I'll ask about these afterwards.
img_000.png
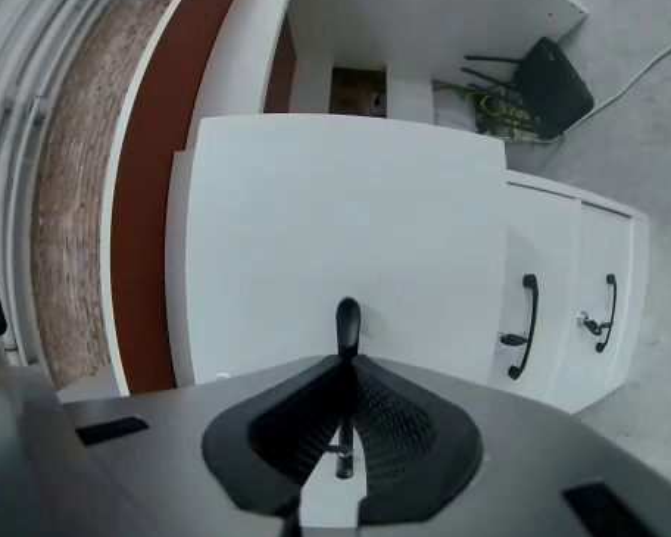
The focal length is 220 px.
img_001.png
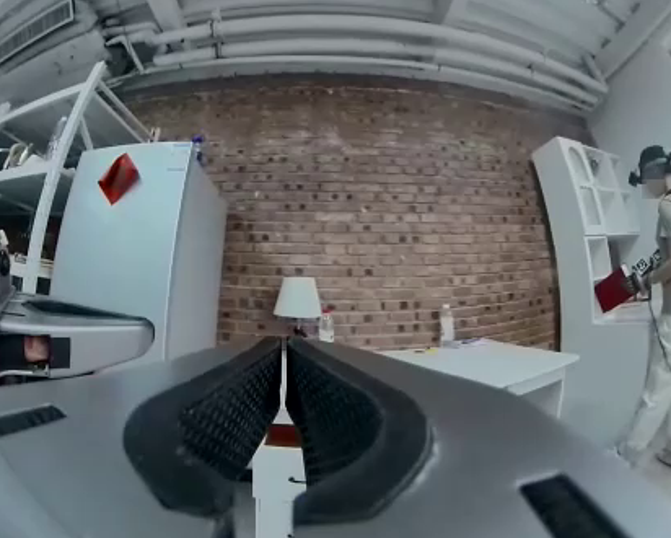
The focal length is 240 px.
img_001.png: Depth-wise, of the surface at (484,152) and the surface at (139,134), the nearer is the surface at (139,134).
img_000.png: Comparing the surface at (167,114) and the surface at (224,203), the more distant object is the surface at (167,114).
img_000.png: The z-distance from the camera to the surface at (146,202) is 0.15 m.
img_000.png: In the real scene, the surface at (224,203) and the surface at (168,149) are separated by 0.14 m, point to point.
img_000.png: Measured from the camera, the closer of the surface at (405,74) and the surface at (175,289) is the surface at (175,289).
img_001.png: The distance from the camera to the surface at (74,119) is 0.50 m.
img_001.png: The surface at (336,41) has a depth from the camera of 1.09 m.
